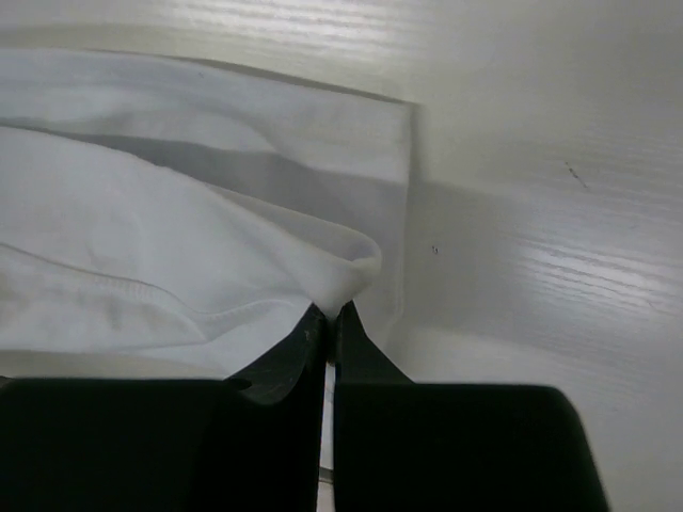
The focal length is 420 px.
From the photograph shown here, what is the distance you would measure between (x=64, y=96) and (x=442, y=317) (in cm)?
22.7

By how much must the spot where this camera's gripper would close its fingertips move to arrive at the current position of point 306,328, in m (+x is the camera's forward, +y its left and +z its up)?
(-0.037, 0.006, -0.001)

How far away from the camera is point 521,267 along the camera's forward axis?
0.203m

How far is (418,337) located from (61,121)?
22.4 centimetres

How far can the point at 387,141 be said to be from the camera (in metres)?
0.188

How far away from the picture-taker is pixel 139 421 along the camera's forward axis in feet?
0.105

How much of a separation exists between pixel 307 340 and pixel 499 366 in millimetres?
165

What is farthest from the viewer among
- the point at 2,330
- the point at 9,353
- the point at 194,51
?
the point at 9,353

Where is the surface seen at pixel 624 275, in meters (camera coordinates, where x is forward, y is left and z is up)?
(0.195, -0.129, -0.011)

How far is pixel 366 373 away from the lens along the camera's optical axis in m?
0.082

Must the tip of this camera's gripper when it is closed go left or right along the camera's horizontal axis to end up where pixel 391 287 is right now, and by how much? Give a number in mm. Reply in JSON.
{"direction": "right", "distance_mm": 27}

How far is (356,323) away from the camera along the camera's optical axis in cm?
11.8

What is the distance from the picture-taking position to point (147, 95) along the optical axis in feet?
0.664

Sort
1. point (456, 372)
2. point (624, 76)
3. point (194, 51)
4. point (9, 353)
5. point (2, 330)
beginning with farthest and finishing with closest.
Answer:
point (9, 353), point (2, 330), point (456, 372), point (194, 51), point (624, 76)

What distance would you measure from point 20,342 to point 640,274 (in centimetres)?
37.0

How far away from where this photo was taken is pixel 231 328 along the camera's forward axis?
0.231 m

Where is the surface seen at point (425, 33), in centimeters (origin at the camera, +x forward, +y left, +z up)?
(16.7, -3.0, 8.8)

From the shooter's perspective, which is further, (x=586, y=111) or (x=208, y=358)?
(x=208, y=358)

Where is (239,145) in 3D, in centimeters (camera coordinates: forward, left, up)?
(20.4, 5.5, 5.3)

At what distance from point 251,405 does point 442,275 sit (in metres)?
0.181

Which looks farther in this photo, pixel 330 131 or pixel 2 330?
pixel 2 330

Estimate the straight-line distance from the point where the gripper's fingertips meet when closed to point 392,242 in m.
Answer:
0.070

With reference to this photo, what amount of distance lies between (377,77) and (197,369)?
21.1cm

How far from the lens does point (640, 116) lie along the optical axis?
0.165 metres

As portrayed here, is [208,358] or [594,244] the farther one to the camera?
[208,358]

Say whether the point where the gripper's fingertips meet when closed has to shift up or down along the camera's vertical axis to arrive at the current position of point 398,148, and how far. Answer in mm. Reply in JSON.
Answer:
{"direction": "up", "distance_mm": 66}

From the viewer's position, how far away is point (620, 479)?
0.821 feet
